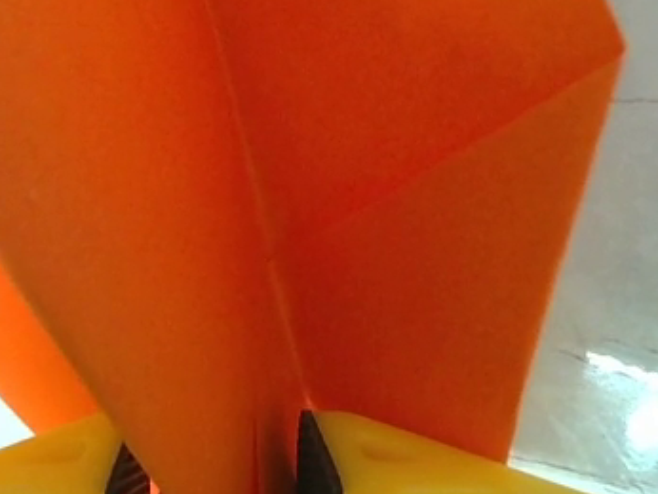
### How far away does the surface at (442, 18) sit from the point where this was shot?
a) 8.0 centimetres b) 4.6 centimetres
a

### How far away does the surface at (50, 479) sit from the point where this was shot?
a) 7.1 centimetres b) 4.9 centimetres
a

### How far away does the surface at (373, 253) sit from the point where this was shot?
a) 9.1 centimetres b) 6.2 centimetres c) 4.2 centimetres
a

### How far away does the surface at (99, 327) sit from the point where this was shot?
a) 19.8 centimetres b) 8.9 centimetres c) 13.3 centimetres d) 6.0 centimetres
d

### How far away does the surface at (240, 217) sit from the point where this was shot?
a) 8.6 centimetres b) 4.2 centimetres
a

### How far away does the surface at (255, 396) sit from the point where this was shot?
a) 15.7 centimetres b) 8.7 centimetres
b

